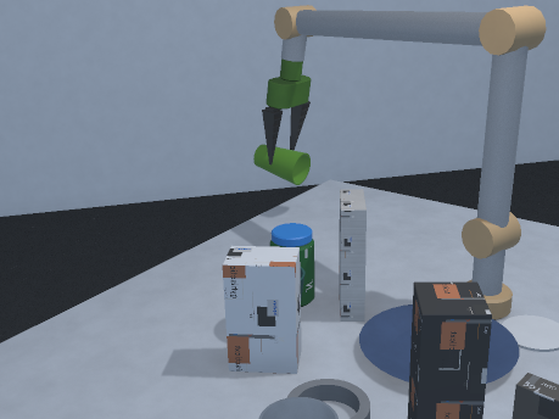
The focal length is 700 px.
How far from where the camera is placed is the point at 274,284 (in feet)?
2.920

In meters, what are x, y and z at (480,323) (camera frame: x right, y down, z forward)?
(0.194, 0.110, 0.676)

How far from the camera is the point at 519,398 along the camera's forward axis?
772mm

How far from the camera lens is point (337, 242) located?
1.331 m

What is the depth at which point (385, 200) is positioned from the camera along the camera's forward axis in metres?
1.538

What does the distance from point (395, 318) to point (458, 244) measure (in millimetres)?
332

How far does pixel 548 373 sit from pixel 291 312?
349 mm

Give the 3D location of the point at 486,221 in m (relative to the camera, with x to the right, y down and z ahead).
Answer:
(0.298, 0.017, 1.007)

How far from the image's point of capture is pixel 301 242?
3.483 feet

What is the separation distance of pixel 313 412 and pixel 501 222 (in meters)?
0.433

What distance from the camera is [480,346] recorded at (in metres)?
0.686

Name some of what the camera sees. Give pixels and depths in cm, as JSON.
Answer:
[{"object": "box", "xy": [263, 308], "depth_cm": 90.5}, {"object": "coaster", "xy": [537, 333], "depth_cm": 100.3}]

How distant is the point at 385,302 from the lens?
1109mm

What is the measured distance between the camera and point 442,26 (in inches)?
39.29
